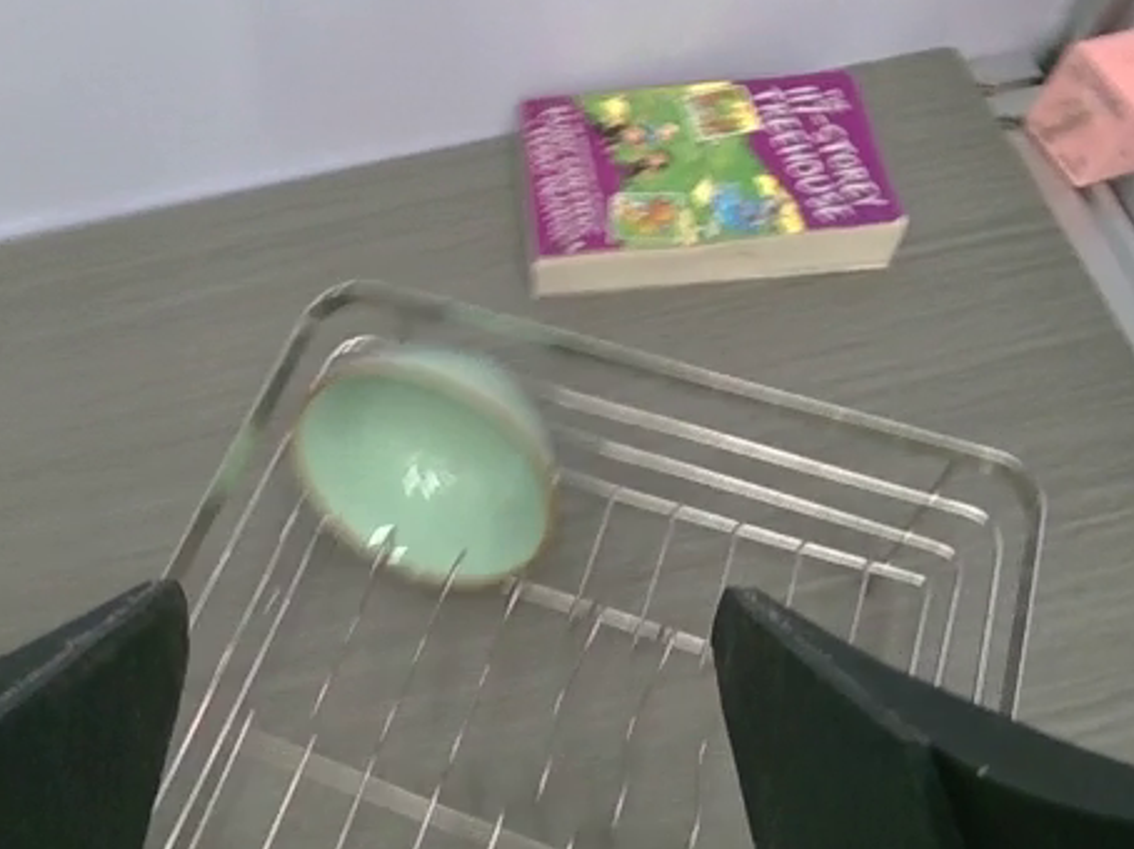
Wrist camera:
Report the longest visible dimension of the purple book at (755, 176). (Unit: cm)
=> 20 cm
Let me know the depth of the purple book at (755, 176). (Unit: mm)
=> 543 mm
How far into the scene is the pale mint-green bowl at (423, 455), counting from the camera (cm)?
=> 43 cm
